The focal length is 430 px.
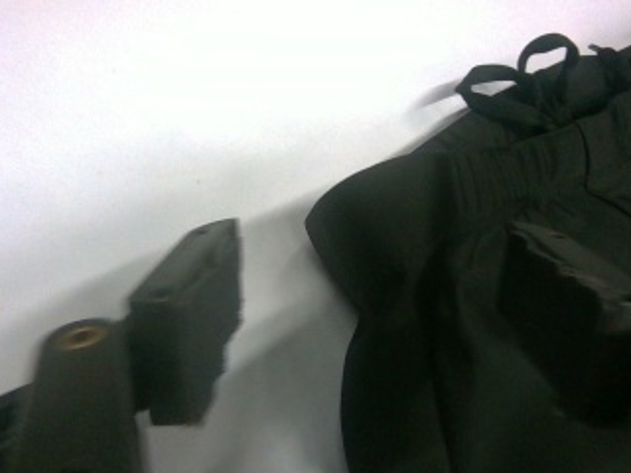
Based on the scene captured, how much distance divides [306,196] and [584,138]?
0.446ft

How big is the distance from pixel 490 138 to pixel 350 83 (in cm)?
6.6

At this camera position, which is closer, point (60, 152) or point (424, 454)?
point (424, 454)

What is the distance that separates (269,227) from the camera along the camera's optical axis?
0.145m

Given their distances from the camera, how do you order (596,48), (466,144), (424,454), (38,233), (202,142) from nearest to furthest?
(424,454), (38,233), (202,142), (466,144), (596,48)

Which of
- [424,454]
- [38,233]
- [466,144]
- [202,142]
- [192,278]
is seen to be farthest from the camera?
[466,144]

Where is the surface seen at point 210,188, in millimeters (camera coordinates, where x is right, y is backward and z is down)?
(-36, -147, -16)

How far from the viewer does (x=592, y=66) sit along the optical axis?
0.229 m

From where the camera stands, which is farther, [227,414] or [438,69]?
[438,69]

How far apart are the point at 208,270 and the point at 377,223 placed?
0.073 metres

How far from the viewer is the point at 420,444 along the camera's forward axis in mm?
105

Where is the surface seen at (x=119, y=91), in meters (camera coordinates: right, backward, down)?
(-0.070, -0.156, -0.052)

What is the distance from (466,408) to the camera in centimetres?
11.9

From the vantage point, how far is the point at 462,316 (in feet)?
0.447

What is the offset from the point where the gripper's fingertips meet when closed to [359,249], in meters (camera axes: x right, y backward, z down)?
(0.000, -0.023, -0.003)

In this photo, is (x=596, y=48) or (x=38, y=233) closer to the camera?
(x=38, y=233)

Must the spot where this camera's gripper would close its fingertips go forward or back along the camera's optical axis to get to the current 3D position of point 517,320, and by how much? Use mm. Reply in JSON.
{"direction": "back", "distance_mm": 23}

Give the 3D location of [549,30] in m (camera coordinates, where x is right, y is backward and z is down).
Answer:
(0.145, -0.258, -0.128)

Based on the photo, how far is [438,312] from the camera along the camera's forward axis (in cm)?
13.8

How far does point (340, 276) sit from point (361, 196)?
1.17 inches

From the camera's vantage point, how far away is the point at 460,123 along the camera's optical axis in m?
0.192

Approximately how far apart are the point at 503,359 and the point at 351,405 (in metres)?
0.053

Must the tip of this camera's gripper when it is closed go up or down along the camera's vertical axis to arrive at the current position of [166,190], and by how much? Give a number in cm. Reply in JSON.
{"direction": "up", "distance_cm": 2.3}

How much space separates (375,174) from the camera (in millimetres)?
153

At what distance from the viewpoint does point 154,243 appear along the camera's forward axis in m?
0.134

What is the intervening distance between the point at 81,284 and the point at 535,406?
5.41 inches

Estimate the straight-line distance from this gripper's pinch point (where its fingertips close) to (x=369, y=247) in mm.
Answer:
24
